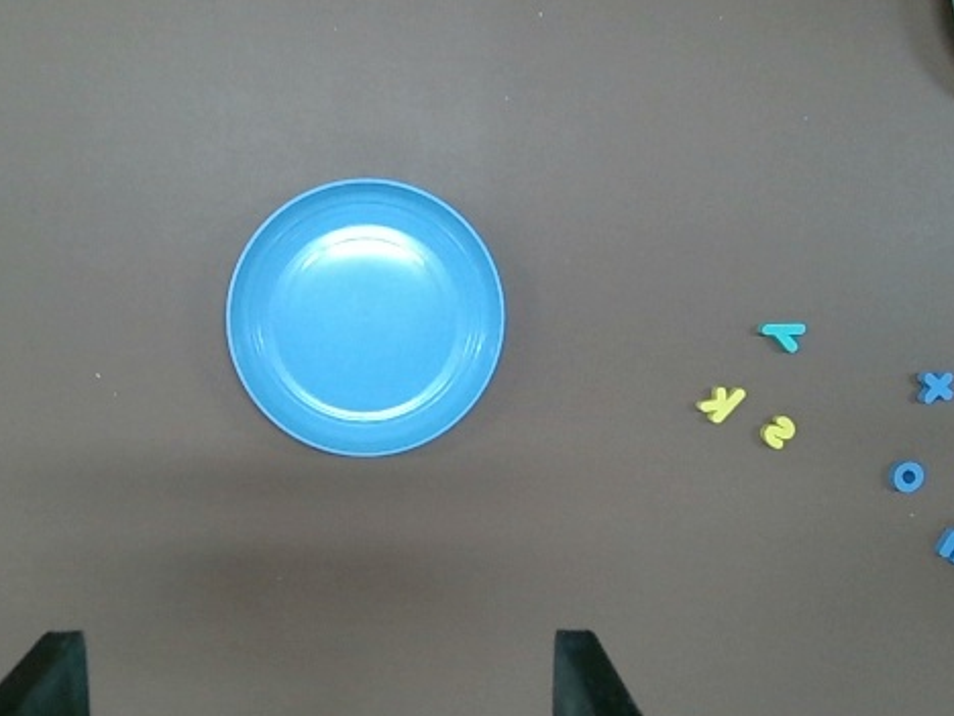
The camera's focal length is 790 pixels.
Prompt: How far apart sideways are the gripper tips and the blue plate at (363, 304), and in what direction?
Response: 3 mm right

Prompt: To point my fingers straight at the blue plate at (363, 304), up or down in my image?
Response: up

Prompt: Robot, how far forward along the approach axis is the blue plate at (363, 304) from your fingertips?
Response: 420 mm

